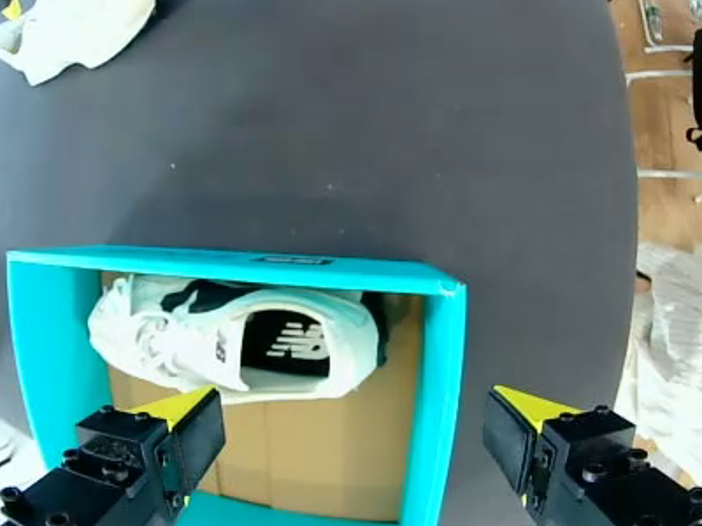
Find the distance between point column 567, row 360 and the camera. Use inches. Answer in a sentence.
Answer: Along the camera's viewing axis, point column 567, row 360 is 12.8 inches out.
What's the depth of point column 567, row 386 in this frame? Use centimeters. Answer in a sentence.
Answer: Seen from the camera, point column 567, row 386 lies at a depth of 32.7 centimeters.
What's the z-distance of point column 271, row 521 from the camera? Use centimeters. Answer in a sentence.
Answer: Seen from the camera, point column 271, row 521 lies at a depth of 33.5 centimeters.
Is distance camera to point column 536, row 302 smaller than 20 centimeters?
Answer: no
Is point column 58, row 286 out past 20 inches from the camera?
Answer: no
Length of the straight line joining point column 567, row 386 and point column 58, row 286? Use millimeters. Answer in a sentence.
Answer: The Euclidean distance from point column 567, row 386 to point column 58, row 286 measures 536 millimeters.
